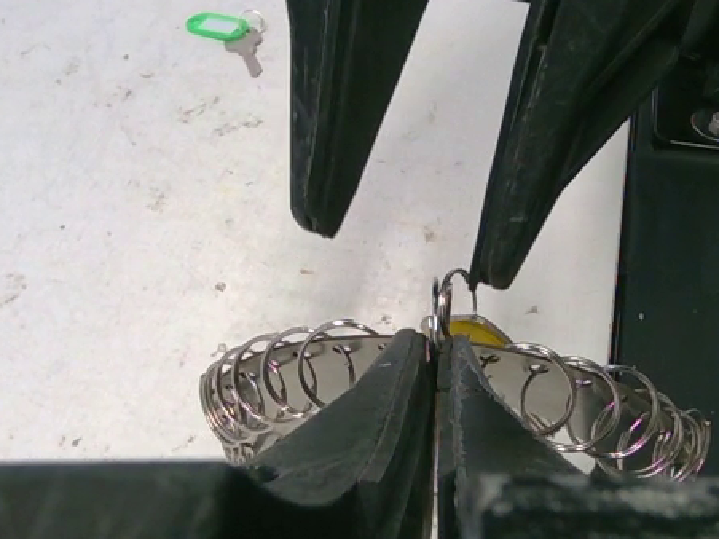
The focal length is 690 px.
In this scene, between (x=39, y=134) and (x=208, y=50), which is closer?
(x=39, y=134)

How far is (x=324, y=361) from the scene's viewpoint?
0.158 metres

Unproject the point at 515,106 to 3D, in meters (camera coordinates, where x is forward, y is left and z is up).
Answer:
(0.125, -0.029, 0.030)

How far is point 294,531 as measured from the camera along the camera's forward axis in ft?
0.145

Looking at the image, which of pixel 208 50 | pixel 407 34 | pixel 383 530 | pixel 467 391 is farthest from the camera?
pixel 208 50

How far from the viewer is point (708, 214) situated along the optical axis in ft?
1.130

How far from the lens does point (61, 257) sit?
0.386 meters

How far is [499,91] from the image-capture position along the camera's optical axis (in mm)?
427

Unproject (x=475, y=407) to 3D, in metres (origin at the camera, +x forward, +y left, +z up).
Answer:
(0.096, -0.017, -0.019)

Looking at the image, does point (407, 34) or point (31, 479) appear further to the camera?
point (407, 34)

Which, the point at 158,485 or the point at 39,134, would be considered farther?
the point at 39,134

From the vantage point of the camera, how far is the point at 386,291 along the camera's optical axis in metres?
0.345

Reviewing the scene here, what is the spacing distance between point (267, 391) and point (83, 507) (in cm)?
13.6

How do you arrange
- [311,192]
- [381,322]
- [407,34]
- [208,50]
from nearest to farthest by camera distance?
1. [311,192]
2. [407,34]
3. [381,322]
4. [208,50]

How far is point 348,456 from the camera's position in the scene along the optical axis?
8.1cm

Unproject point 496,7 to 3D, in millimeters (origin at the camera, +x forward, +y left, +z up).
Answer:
(483, -99, 188)

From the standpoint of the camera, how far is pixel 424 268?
0.350 metres

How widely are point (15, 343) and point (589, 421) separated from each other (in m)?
0.298

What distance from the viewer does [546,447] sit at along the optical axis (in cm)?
8.2

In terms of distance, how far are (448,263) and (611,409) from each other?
0.670 feet

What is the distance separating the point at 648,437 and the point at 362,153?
9.4cm

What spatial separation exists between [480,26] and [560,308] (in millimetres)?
238

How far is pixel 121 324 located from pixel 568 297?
218 millimetres
